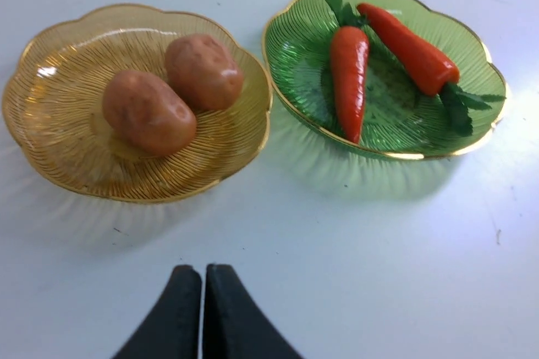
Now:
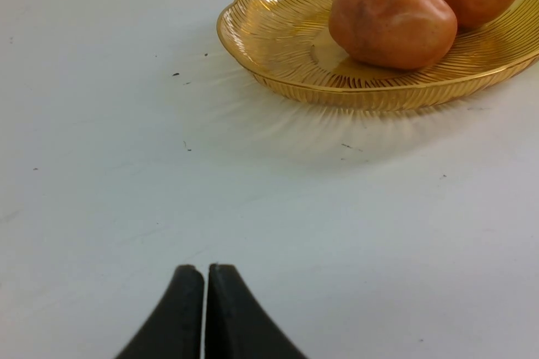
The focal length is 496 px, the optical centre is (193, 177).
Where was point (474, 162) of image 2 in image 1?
[201, 243]
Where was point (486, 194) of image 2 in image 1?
hidden
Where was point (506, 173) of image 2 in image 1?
[219, 253]
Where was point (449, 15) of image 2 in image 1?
[189, 118]
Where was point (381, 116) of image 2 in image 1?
[143, 197]
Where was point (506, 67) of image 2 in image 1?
[222, 177]
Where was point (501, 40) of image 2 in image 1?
[231, 122]
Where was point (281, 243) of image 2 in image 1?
[65, 330]
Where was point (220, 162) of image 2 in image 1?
[14, 249]
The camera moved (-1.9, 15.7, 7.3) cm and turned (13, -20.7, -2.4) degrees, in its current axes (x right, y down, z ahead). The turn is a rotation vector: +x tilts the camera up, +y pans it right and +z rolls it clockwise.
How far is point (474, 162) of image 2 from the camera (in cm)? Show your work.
Same point in image 1: (201, 243)
Lens distortion: small
With the camera's turn undone = (201, 243) rotated by (-13, 20.7, 2.4) degrees = (391, 379)
Shift in y = 379 − 162 = 217 px
Pixels from centre = 379 − 177 = 202 px
Depth = (focal length × move down − pixels from centre × move ahead) / shift = (496 × 15.7 − 202 × 7.3) / 217 = (7787.2 − 1474.6) / 217 = 6312.6 / 217 = 29.1 cm
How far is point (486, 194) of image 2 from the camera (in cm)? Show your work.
Same point in image 1: hidden, so can't triangulate
Depth ≈ 27.1 cm
